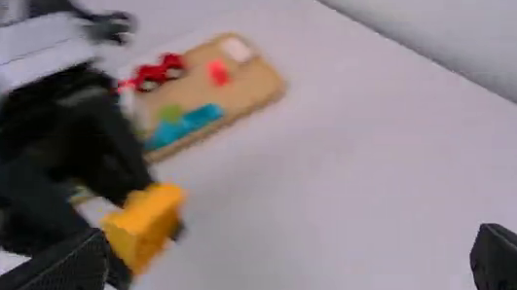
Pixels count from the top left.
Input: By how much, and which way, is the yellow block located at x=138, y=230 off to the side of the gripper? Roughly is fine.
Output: Left: 3 inches.
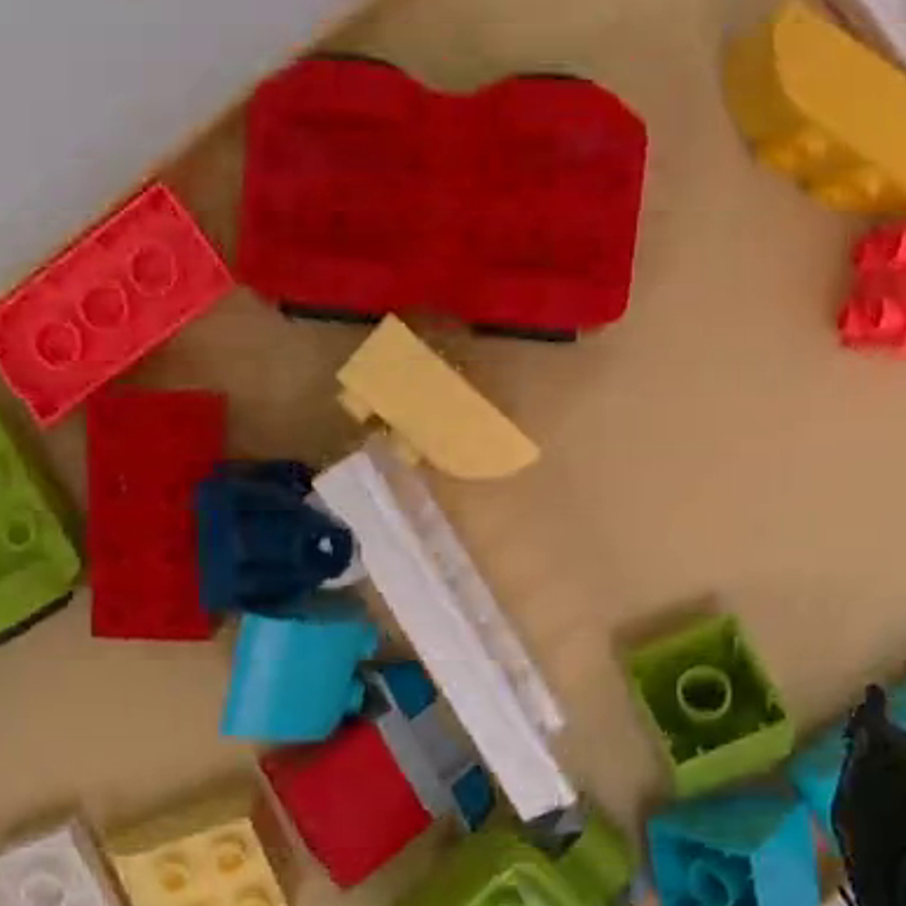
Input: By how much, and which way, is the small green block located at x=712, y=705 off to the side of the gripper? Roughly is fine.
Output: Right: 3 inches.
